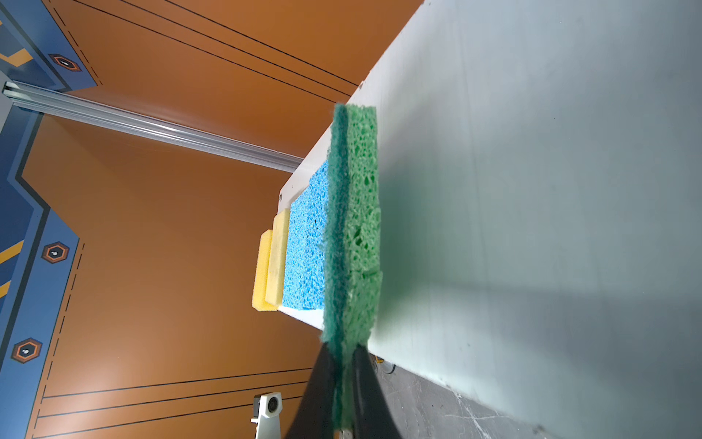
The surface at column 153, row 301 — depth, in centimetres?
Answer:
64.6 centimetres
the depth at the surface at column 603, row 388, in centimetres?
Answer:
6.2 centimetres
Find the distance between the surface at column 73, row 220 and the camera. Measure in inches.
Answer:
23.7 inches
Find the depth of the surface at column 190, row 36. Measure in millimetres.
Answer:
433 millimetres
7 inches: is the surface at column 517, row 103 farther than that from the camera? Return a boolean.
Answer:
false
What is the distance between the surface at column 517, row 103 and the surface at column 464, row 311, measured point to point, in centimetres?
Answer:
7.8 centimetres
